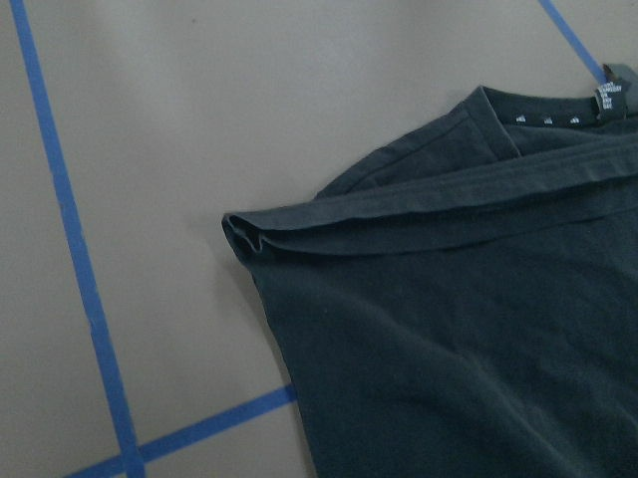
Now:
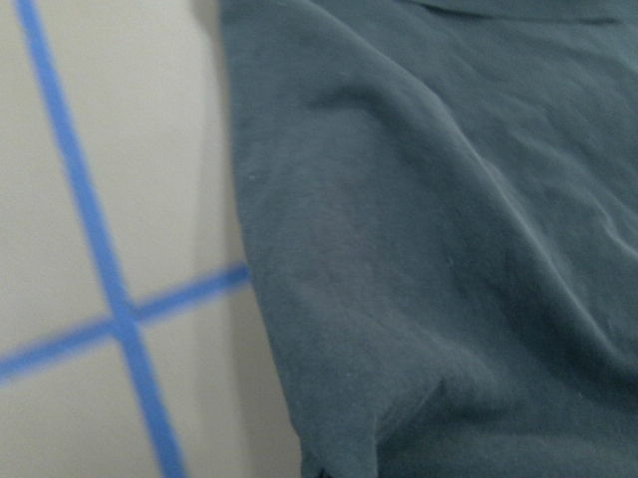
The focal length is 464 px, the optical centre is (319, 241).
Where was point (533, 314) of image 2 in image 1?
out of view
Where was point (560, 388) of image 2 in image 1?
out of view
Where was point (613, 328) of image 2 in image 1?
out of view
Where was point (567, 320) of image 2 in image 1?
out of view
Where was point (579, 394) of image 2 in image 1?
out of view
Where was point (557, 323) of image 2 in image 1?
out of view
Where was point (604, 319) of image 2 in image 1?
out of view
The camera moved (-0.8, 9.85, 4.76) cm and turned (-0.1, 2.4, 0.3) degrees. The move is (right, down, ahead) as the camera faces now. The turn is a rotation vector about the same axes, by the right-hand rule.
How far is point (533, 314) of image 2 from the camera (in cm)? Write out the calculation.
Same point in image 1: out of view, so can't triangulate
Depth: about 21.4 cm
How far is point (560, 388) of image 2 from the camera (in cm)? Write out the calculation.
Same point in image 1: out of view, so can't triangulate
Depth: about 20.8 cm
